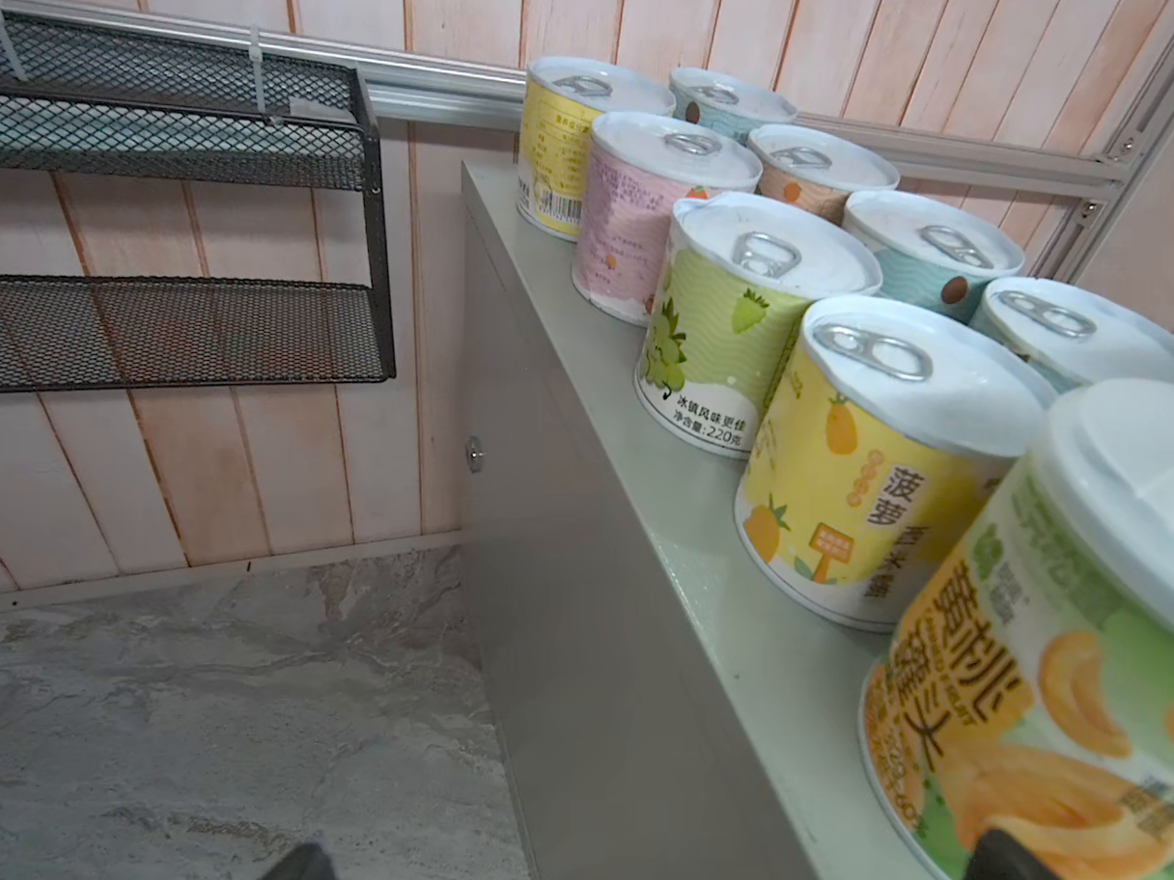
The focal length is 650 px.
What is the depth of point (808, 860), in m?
0.14
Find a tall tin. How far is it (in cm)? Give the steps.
Position in the image: (574, 88)
Endpoints: (517, 199), (616, 66)
Size in the image = sqrt((616 - 517)^2 + (199 - 66)^2) = 166 px
Actual size ≈ 8.1 cm
Distance from the camera = focal length * actual size / size in the image = 650 * 8.1 / 166 = 31.7 cm
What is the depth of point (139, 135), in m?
0.29
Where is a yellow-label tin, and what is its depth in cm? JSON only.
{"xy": [903, 418], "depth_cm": 15.4}
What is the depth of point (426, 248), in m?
0.50
